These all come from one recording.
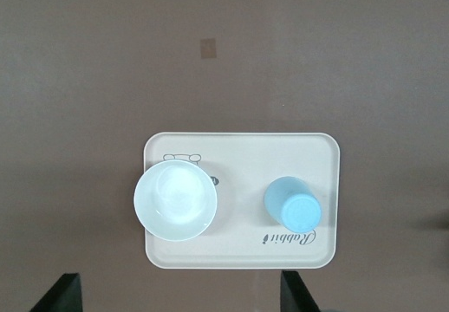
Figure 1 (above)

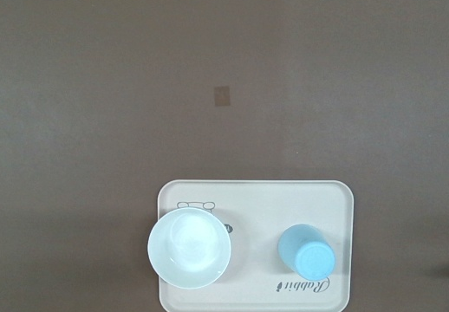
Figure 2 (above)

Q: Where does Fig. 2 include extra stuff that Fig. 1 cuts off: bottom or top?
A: Top
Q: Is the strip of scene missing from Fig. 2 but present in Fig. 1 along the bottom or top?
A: Bottom
